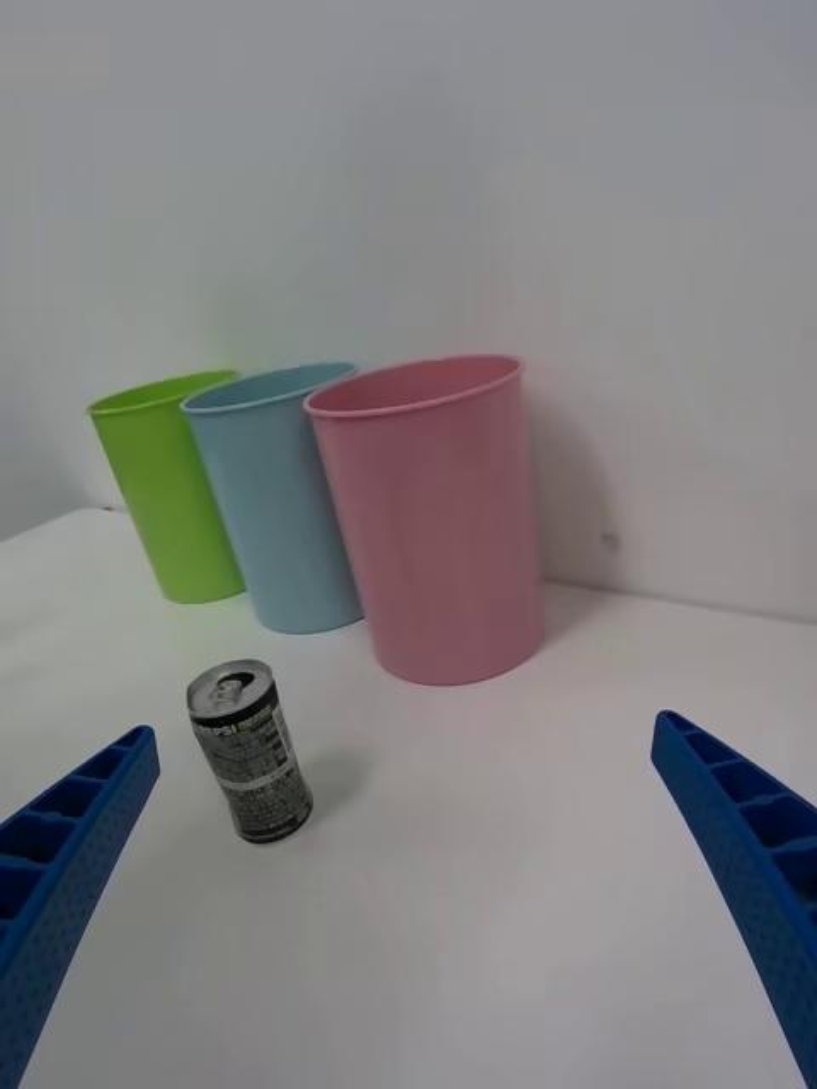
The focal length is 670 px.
Question: closest to cam between the pink bin located at (443, 519) and the can located at (252, 751)?
Answer: The can

Question: Tell me how wide the can located at (252, 751) is. Round it.
Answer: Roughly 5 cm

Question: The can located at (252, 751): how long? Round it.
Answer: Roughly 11 cm

